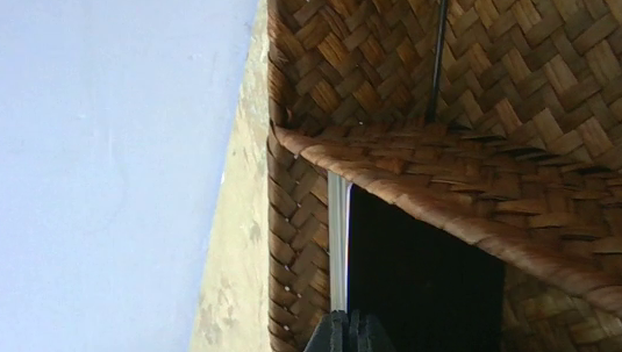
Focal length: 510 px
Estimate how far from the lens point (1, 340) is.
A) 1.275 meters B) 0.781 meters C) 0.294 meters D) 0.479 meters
D
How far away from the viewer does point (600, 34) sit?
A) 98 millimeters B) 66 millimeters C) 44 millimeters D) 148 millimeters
D
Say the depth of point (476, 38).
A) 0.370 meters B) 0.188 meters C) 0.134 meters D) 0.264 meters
B
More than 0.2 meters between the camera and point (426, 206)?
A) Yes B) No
B
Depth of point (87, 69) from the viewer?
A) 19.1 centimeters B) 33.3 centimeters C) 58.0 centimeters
B
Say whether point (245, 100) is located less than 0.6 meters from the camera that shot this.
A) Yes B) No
A
